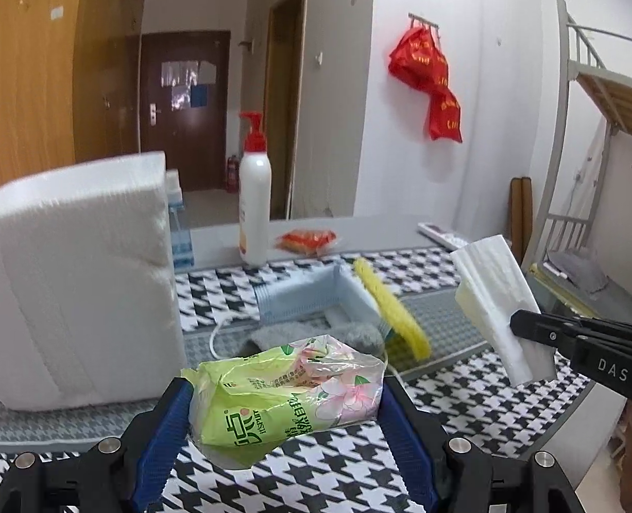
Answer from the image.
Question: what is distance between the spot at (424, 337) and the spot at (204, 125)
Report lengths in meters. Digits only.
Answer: 3.80

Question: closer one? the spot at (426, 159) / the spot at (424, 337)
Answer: spot at (424, 337)

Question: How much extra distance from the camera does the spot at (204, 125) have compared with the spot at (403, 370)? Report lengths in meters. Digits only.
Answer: 3.12

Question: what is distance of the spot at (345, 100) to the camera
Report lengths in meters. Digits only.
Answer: 1.48

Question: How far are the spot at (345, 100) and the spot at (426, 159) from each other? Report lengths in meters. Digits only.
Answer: 0.52

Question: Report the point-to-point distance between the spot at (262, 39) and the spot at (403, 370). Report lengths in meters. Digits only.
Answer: 3.21

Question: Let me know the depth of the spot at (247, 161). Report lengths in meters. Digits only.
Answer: 0.37

